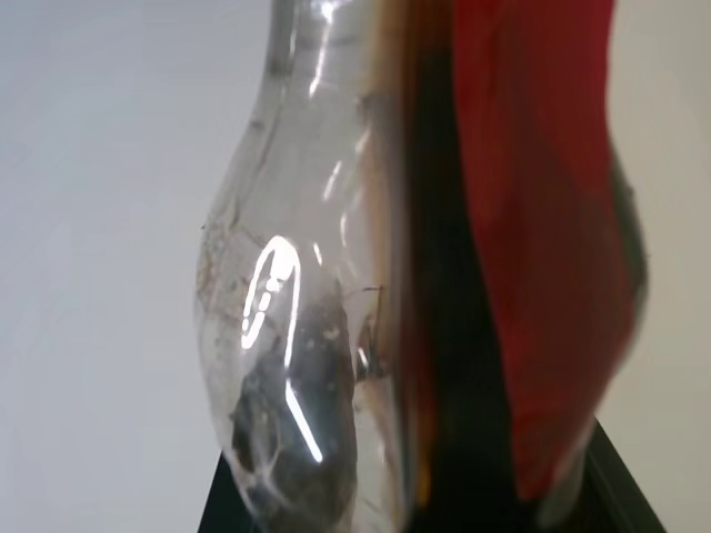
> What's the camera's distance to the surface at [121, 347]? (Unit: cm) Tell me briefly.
Relative to the camera, the surface at [121, 347] sits at a depth of 30.1 centimetres.
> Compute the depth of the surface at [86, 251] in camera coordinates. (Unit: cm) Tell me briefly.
The range from the camera to the surface at [86, 251] is 31.2 centimetres.
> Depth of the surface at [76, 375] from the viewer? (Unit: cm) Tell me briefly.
Seen from the camera, the surface at [76, 375] lies at a depth of 30.1 centimetres.
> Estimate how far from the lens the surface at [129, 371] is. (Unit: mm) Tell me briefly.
From the lens, the surface at [129, 371] is about 298 millimetres away.
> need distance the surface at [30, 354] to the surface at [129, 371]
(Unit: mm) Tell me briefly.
The distance of the surface at [30, 354] from the surface at [129, 371] is about 74 millimetres.
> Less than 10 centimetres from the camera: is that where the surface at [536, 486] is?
yes
